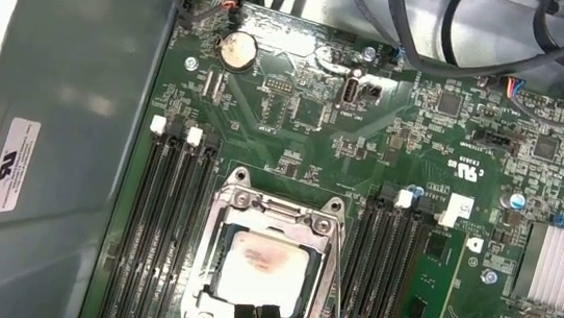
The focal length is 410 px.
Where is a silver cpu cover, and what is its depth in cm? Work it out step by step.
Pixel: (268, 248)
Edge pixels: (198, 250), (329, 289)
Span in the image = √((329 − 198)² + (289 − 250)²) = 137 px
Physical span ≈ 7.6 cm
Depth = focal length × physical span ÷ span in the image = 410 × 7.6 ÷ 137 = 22.7 cm
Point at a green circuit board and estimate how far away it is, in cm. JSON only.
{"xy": [310, 148], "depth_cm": 23.3}
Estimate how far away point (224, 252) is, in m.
0.228
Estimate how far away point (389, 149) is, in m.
0.231
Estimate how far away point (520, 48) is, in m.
0.244
